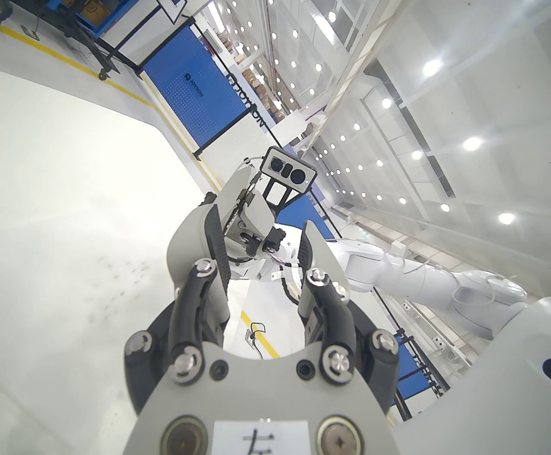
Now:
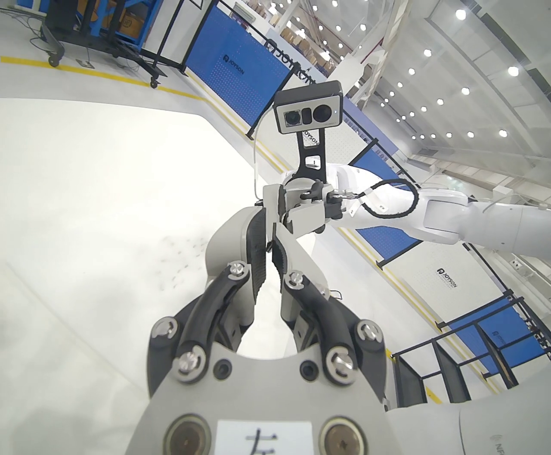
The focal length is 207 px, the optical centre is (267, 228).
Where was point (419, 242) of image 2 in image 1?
hidden
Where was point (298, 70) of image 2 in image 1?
[254, 111]
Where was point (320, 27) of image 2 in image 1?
[277, 79]
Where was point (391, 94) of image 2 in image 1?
[325, 152]
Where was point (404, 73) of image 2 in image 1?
[337, 138]
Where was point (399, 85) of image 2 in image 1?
[332, 146]
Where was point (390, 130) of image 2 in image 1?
[320, 181]
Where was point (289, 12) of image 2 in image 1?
[253, 57]
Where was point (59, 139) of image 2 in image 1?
out of view
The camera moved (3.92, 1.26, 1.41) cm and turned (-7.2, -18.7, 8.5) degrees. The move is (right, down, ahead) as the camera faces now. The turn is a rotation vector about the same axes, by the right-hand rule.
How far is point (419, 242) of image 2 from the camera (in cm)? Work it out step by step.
Same point in image 1: hidden, so can't triangulate
Estimated depth ≈ 316.2 cm
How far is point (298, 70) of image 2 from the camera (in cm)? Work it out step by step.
Same point in image 1: (254, 111)
Lens distortion: small
Corrected for the turn = (254, 111) rotated by (7.2, 18.7, -8.5) degrees = (303, 69)
Shift in x = 303 − 298 = 5 px, too small to triangulate
Estimated depth ≈ 263.0 cm
